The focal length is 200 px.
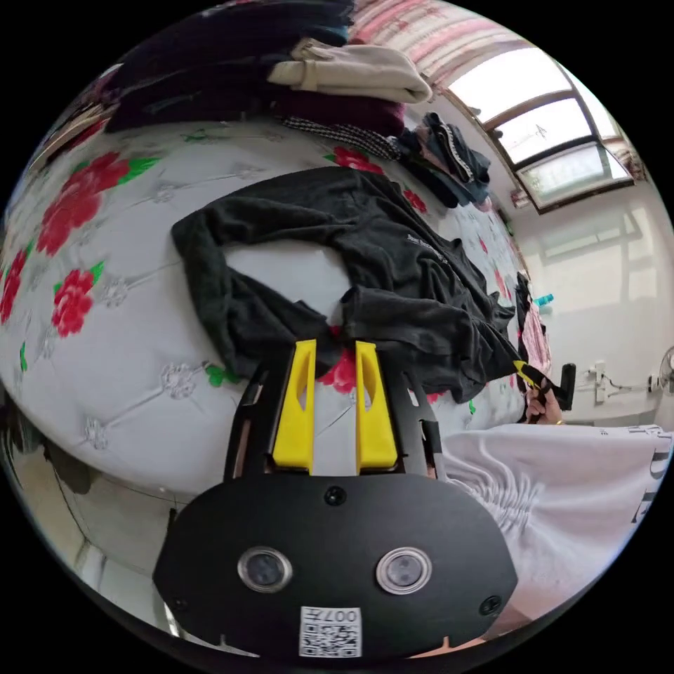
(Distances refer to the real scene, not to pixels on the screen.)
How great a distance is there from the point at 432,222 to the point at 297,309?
0.546 m

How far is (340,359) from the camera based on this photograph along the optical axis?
273 millimetres

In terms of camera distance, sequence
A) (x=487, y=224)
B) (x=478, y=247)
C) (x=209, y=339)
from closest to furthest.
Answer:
(x=209, y=339)
(x=478, y=247)
(x=487, y=224)

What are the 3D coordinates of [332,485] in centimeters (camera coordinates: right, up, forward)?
(-0.2, -4.2, 4.9)

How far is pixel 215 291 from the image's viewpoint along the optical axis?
7.41 inches

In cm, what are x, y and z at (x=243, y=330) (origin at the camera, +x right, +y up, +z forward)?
(-10.9, 1.4, 20.6)

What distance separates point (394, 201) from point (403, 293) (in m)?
0.251

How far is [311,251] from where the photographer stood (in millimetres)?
282

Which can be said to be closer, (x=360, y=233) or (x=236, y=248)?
(x=236, y=248)

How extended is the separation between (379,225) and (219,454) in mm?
448

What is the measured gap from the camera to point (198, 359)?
0.187 metres

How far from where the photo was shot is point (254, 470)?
5.5 centimetres

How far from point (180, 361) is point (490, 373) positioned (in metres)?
0.696

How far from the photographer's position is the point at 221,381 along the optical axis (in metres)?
0.195

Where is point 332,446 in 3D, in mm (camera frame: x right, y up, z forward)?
(-10, -141, 246)

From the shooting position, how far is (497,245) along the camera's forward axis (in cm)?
102.9

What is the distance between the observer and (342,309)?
0.291 meters

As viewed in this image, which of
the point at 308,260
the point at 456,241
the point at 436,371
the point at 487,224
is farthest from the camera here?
the point at 487,224

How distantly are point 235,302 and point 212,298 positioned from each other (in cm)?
2.7

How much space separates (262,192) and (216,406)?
31.0 centimetres

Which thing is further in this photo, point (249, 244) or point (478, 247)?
point (478, 247)

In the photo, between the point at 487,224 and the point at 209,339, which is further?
the point at 487,224

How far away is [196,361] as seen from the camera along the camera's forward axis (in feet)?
0.609
